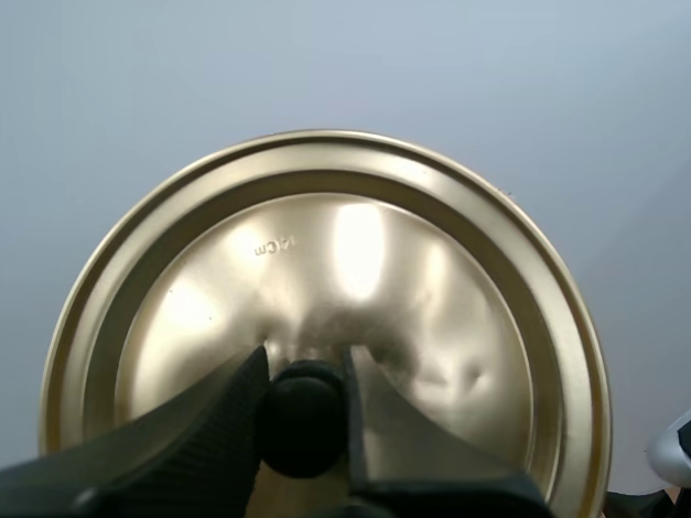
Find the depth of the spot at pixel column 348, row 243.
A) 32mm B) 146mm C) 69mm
B
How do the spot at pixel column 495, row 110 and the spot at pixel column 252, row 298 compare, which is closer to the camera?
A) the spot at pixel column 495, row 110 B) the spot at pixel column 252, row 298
B
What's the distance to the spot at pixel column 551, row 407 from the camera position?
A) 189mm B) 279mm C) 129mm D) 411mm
C
